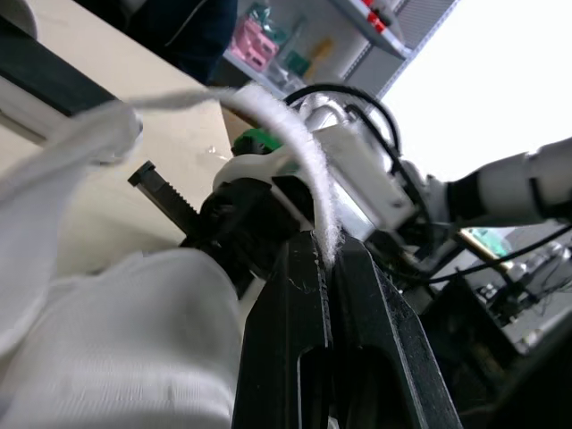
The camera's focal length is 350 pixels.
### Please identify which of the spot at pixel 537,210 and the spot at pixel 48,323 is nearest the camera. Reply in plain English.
Comparing the spot at pixel 537,210 and the spot at pixel 48,323, the smaller distance from the camera belongs to the spot at pixel 48,323.

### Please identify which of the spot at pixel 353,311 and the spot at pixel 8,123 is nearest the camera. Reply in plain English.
Comparing the spot at pixel 353,311 and the spot at pixel 8,123, the smaller distance from the camera belongs to the spot at pixel 353,311.

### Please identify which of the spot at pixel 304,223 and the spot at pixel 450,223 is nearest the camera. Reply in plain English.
Comparing the spot at pixel 304,223 and the spot at pixel 450,223, the smaller distance from the camera belongs to the spot at pixel 304,223.

